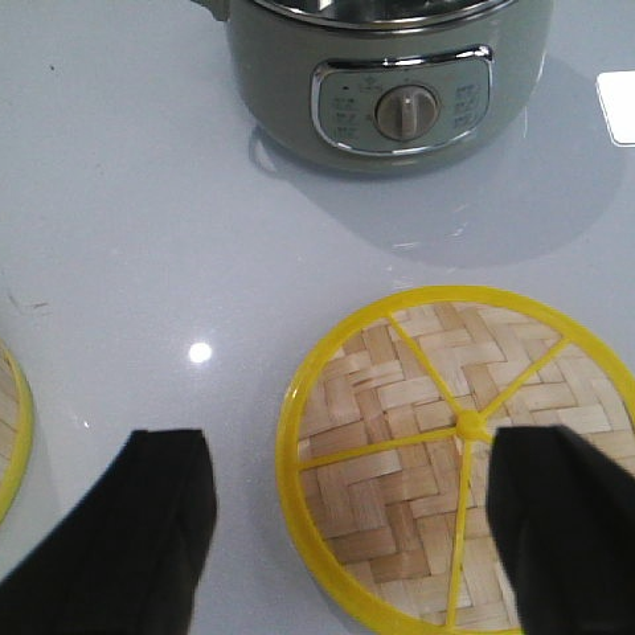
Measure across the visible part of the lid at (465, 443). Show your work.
Actual size ≈ 22.0 cm
Endpoints: (318, 582), (585, 330)
Apparent size = √((585 - 318)² + (582 - 330)²) = 367 px
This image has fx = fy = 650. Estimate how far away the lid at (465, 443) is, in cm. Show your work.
Distance from the camera = focal length × actual size / apparent size = 650 × 22.0 / 367 = 39.0 cm
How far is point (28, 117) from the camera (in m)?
0.576
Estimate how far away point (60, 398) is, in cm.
42.9
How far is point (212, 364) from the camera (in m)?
0.437
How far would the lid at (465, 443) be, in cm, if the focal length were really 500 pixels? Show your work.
Distance from the camera = focal length × actual size / apparent size = 500 × 22.0 / 367 = 30.0 cm
